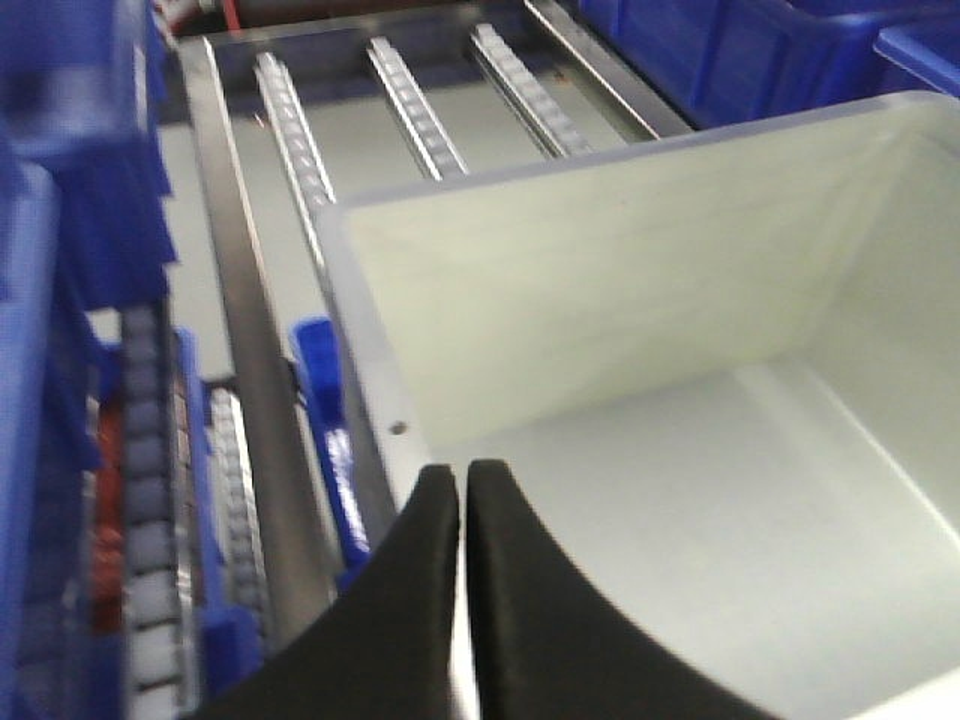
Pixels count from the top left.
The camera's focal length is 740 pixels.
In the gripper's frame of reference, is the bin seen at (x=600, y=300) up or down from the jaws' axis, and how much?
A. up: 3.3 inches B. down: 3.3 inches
B
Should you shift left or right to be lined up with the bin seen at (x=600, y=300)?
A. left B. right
B
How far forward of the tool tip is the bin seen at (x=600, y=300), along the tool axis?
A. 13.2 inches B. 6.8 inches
A
